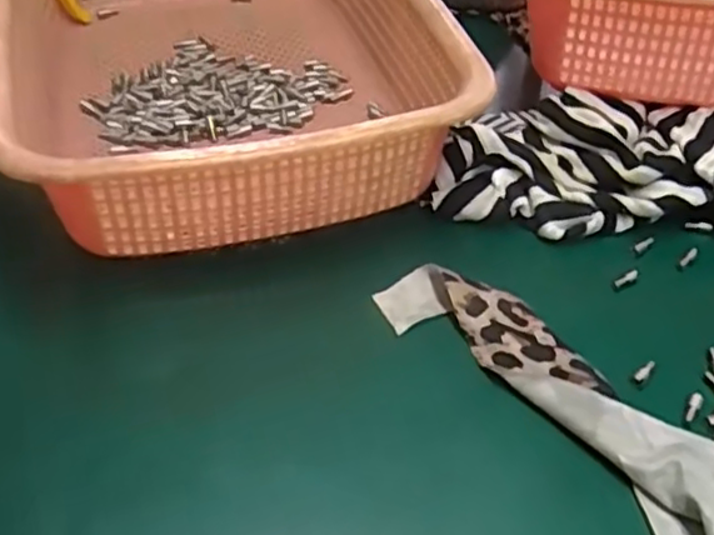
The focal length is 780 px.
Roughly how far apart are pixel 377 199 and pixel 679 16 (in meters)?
0.175

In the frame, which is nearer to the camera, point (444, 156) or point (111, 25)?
point (444, 156)

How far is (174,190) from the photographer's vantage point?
31.6 cm

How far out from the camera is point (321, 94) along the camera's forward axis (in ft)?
1.498

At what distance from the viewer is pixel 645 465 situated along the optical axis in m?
0.278

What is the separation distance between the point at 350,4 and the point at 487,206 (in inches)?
7.37

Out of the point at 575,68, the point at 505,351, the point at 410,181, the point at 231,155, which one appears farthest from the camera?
the point at 575,68

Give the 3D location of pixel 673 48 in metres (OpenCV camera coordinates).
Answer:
(0.161, -0.112, 0.378)

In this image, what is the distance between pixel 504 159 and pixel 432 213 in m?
0.046

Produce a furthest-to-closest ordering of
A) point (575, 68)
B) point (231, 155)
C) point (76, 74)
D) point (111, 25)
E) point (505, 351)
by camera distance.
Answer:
point (111, 25) → point (76, 74) → point (575, 68) → point (505, 351) → point (231, 155)

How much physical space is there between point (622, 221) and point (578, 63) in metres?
0.091

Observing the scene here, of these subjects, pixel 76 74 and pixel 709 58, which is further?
pixel 76 74

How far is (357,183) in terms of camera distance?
0.342 meters

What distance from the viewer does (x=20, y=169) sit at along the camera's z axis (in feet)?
0.956

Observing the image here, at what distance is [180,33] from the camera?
508mm

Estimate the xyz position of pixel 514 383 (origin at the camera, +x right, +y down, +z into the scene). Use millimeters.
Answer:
(63, 45, 311)

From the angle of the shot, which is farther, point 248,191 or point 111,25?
point 111,25

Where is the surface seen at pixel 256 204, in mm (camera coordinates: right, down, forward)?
(-42, -27, 332)

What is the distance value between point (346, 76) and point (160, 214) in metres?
0.187

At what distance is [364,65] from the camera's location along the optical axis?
1.523ft

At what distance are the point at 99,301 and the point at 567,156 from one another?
238 mm

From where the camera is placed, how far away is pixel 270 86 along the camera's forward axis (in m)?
0.452

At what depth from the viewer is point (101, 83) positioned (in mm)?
452
